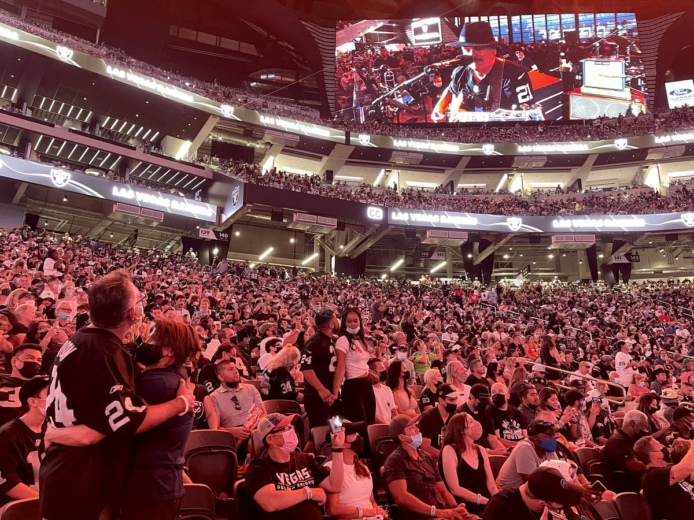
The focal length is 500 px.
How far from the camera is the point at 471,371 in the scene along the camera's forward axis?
751 cm

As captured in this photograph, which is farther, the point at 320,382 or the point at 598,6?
the point at 598,6

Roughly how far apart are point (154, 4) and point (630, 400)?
1538 inches

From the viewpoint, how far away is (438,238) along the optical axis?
30094 mm

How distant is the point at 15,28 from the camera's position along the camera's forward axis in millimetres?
23312

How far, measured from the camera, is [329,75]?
38.8 m

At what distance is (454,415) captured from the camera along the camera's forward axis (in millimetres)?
4422

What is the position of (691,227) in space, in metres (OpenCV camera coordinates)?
(19.88, -1.89, 29.11)

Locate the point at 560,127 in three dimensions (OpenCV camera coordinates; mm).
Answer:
(15888, -9825, 37500)

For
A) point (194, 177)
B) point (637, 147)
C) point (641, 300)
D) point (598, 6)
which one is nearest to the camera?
point (641, 300)

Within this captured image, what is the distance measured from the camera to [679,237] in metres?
31.9

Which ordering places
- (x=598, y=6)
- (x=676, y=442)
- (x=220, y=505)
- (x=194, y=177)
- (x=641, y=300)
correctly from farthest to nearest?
(x=598, y=6), (x=194, y=177), (x=641, y=300), (x=676, y=442), (x=220, y=505)

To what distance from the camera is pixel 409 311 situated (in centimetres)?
1531

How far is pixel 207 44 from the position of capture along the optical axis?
132 feet

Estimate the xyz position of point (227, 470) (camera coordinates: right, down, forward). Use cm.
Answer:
(-93, 164, 393)

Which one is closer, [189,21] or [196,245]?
[196,245]

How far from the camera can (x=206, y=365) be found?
561 centimetres

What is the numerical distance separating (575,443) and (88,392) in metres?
5.63

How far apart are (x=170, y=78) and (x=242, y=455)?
92.8 feet

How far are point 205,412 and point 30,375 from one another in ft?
4.84

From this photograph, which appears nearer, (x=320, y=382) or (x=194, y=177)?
(x=320, y=382)

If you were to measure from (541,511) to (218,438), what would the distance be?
2385mm

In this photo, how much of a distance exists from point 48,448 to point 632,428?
5016 millimetres
